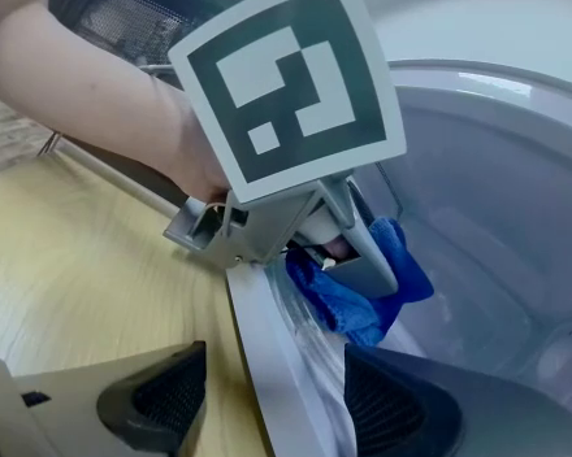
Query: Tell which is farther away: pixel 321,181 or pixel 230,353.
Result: Pixel 230,353
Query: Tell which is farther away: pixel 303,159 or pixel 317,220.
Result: Pixel 317,220
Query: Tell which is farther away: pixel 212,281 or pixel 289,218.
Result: Pixel 212,281
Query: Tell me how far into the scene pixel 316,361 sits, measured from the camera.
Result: Approx. 0.101 meters
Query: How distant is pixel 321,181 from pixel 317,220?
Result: Approx. 0.034 meters
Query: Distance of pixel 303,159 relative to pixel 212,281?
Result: Approx. 0.138 meters
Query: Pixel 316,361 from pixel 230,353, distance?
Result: Approx. 0.062 meters
